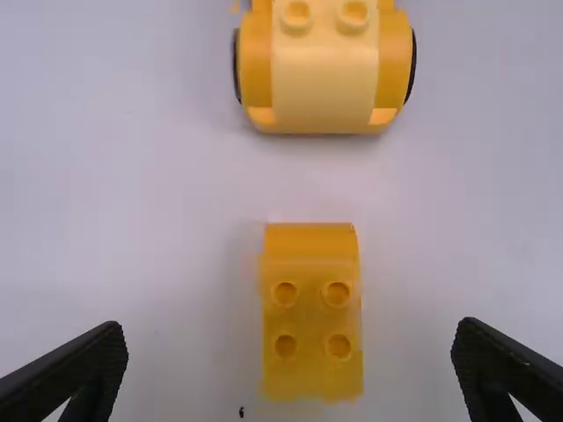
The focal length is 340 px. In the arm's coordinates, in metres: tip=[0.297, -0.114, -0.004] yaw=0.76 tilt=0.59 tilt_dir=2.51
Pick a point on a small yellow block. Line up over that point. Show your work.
Small yellow block: at (312, 330)
Going straight down, the gripper lands at: (295, 329)
Offset right in the image ≈ 0.005 m
Offset up in the image ≈ -0.001 m
Image right, in the arm's axes = (cos(yaw), sin(yaw)) = (cos(0.76), sin(0.76)) = (0.725, 0.689)
Image up, in the arm's axes = (-sin(yaw), cos(yaw)) = (-0.689, 0.725)
Move = offset right × image right + offset up × image up = 0.005 × (0.725, 0.689) + (-0.001) × (-0.689, 0.725) = (0.004, 0.003) m
New position = tip + move = (0.297, -0.114) + (0.004, 0.003) = (0.301, -0.111) m
Distance to move = √(0.004² + 0.003²) = 0.005 m
Lined up already (within 0.02 m)? 0.005 < 0.02, so yes
